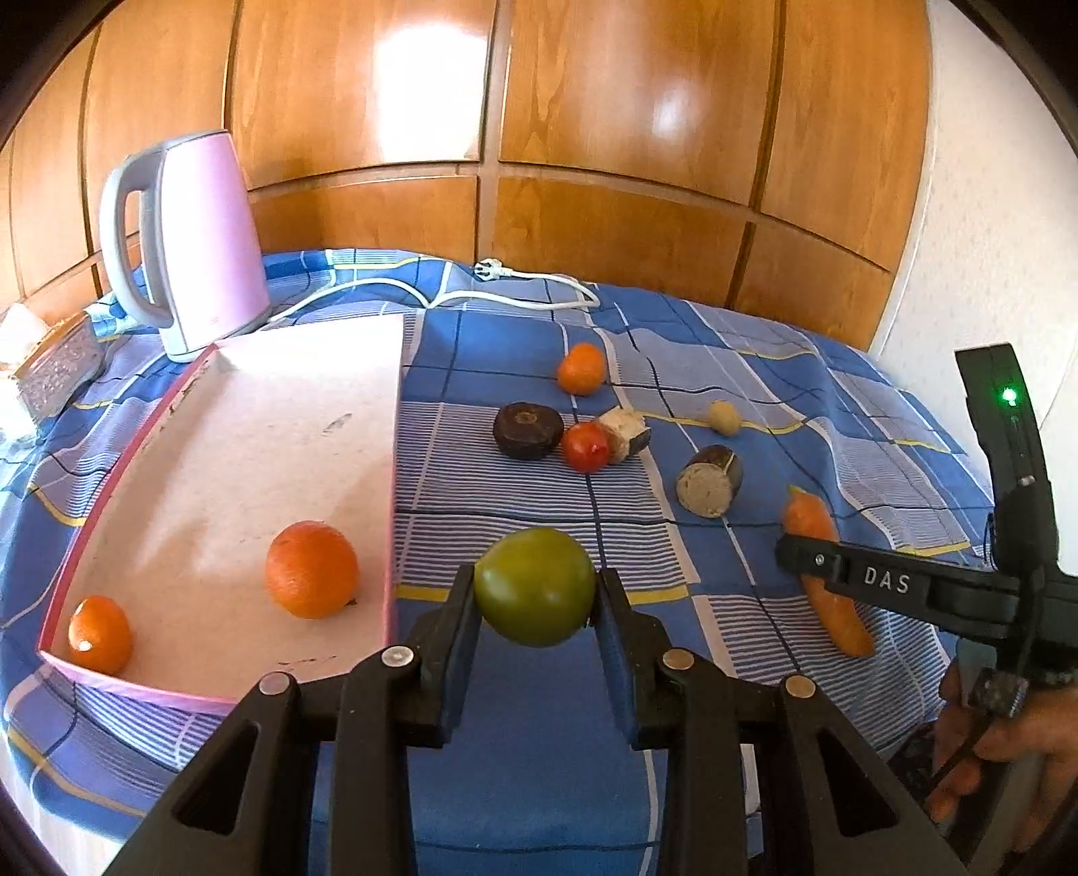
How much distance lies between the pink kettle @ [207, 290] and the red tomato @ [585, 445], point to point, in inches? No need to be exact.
~15 in
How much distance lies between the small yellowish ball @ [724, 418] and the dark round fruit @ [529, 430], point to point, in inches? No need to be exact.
~6 in
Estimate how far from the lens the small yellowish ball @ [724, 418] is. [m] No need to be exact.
Its depth is about 0.28 m.
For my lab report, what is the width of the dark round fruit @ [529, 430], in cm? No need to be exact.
Roughly 4 cm.
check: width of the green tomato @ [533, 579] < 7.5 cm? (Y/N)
Y.
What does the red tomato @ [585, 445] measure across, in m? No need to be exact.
About 0.03 m, judging by the image.
